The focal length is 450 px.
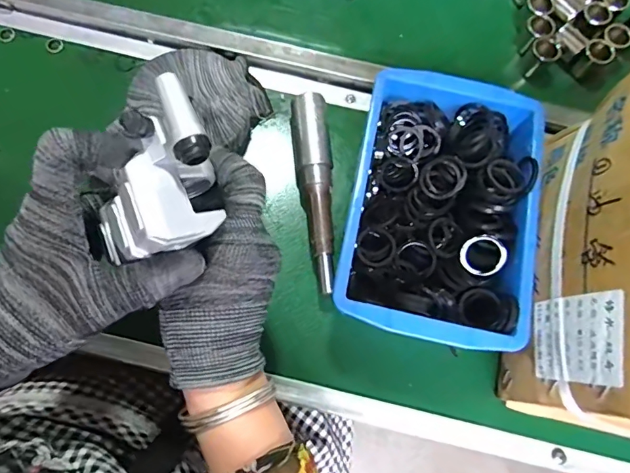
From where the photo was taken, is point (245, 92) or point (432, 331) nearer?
point (432, 331)

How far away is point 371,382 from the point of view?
358 mm

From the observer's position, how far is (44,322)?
21.4 cm

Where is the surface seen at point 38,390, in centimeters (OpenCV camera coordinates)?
(-23.2, 12.9, 36.2)

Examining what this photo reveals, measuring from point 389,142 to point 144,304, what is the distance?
239mm

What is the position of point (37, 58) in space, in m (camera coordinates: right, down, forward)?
(-0.259, -0.166, 0.402)

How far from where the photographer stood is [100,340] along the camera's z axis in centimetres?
33.7

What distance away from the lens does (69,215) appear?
21.8 centimetres

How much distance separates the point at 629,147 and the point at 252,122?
0.275 m

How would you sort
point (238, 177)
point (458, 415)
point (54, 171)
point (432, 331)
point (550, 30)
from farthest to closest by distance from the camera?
point (550, 30)
point (458, 415)
point (432, 331)
point (238, 177)
point (54, 171)

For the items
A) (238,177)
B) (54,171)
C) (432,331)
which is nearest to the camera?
(54,171)

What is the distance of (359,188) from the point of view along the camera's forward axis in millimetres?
347

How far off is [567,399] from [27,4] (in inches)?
21.50

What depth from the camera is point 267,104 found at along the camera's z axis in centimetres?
40.4

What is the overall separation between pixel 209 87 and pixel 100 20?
138 millimetres

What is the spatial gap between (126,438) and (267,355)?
4.83 inches

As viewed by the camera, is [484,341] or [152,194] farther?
[484,341]

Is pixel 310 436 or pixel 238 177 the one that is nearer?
pixel 238 177

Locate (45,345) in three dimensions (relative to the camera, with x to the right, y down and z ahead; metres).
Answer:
(-0.135, 0.055, 0.217)

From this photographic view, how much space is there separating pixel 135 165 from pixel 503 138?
31.7cm

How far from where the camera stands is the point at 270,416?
26.0 centimetres

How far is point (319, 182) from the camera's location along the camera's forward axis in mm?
370

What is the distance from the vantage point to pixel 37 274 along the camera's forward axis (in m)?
0.211
